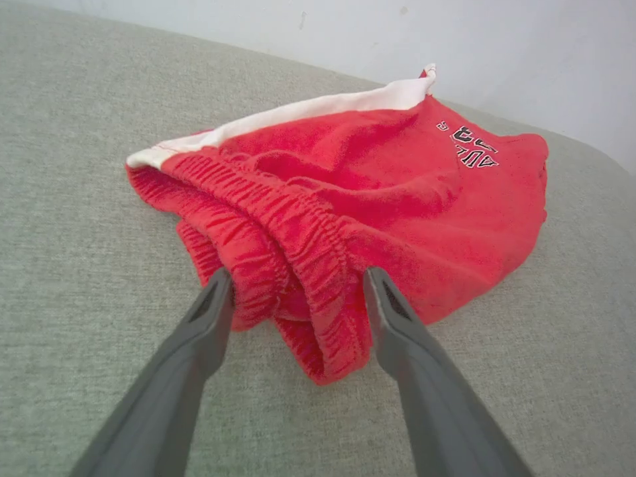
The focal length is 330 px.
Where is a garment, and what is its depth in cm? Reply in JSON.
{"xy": [415, 206], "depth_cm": 18.2}
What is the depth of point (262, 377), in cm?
12.8
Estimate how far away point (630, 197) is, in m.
0.394
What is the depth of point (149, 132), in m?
0.179
